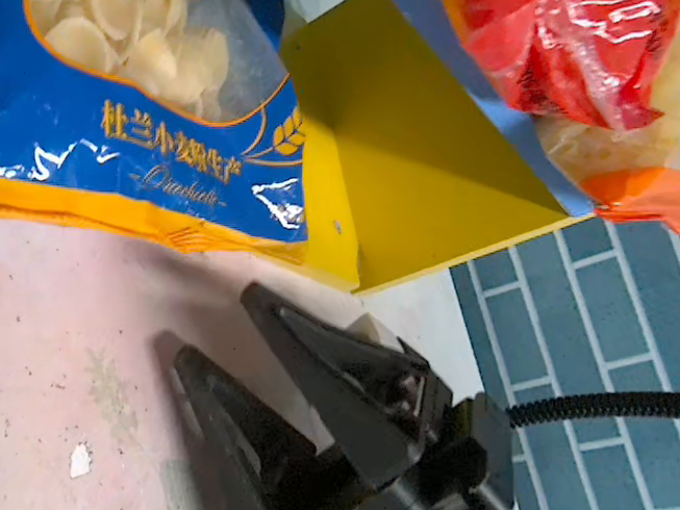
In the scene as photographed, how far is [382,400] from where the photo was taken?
0.828 ft

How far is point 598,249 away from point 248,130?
562 millimetres

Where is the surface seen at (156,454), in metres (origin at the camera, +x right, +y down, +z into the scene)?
(-0.072, 0.074, 0.265)

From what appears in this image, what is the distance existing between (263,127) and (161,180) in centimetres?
6.5

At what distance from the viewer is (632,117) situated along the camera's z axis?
29.5 cm

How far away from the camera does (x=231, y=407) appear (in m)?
0.270

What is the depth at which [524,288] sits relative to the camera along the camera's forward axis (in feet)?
2.536

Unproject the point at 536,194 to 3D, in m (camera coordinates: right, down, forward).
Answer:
(0.104, -0.030, 0.457)

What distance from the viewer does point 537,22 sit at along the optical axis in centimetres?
26.1

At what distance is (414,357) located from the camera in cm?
28.0

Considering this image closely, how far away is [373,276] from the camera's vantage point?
49.0 cm

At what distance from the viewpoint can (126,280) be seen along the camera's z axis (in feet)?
0.914

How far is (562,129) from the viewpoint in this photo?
306 millimetres

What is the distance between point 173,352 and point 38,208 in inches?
4.77

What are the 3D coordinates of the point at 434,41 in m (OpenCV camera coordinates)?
(0.027, -0.065, 0.257)

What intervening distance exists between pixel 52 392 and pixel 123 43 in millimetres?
111

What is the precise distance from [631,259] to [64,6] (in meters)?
0.645
